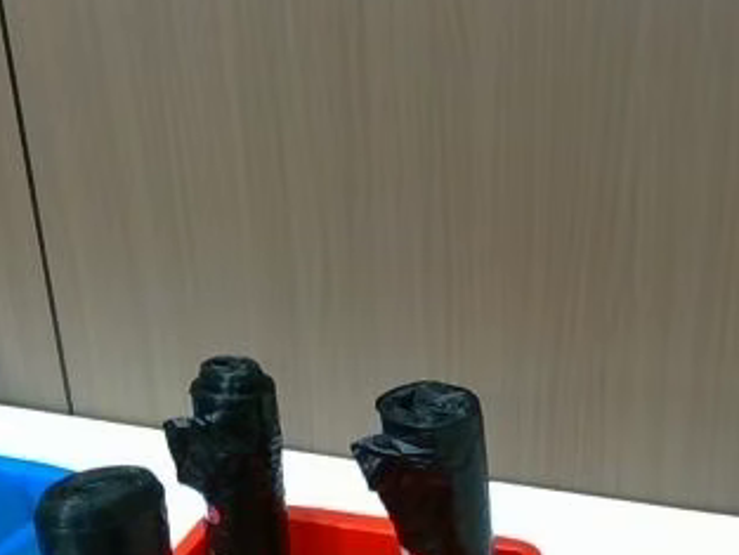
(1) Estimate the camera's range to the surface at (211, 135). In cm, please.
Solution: About 65.0 centimetres.
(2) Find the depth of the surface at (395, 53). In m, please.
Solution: About 0.585 metres.
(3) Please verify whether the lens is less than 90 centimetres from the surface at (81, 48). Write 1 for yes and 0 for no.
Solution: 1
